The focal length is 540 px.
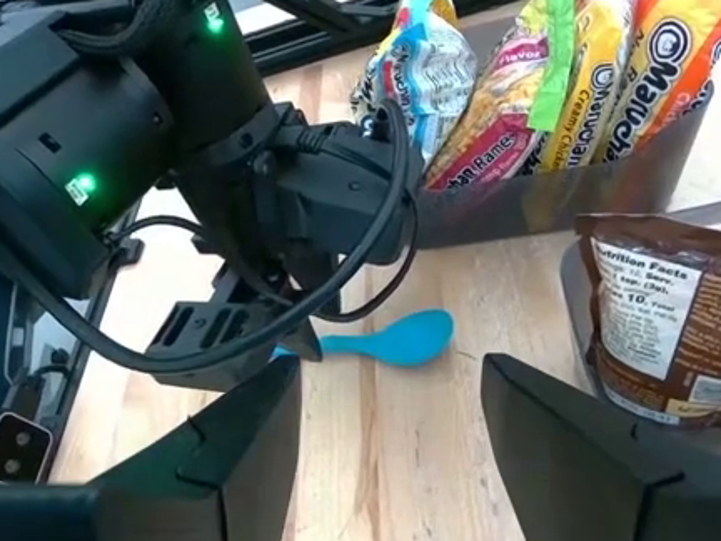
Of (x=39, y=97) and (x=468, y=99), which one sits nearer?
(x=39, y=97)

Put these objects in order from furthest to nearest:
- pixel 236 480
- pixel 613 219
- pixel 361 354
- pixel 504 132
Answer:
pixel 361 354
pixel 504 132
pixel 613 219
pixel 236 480

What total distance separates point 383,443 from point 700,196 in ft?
0.817

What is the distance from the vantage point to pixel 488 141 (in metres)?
0.312

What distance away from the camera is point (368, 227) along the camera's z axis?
0.219m

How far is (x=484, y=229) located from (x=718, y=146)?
0.162 meters

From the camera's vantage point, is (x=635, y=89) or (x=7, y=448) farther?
(x=7, y=448)

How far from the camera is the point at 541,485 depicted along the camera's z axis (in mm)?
82

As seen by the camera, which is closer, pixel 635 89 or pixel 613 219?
pixel 613 219

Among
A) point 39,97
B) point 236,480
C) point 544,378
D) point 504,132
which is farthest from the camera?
point 504,132

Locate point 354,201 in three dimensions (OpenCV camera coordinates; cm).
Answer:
(-0.3, -2.9, 22.7)

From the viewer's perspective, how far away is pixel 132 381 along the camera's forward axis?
0.387 metres

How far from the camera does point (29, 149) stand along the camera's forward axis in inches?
5.96

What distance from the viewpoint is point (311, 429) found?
322mm

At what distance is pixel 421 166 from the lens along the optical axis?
0.249 metres

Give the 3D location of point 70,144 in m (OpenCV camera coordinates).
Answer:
(-0.087, -0.038, 0.159)

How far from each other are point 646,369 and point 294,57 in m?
0.483

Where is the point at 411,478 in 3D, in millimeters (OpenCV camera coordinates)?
(27, 111, 287)

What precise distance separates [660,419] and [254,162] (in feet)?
0.721

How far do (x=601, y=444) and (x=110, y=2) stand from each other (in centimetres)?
18.2

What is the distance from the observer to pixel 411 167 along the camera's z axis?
244 millimetres

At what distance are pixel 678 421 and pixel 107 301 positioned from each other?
0.418 m

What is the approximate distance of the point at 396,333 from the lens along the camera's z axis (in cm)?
34.4
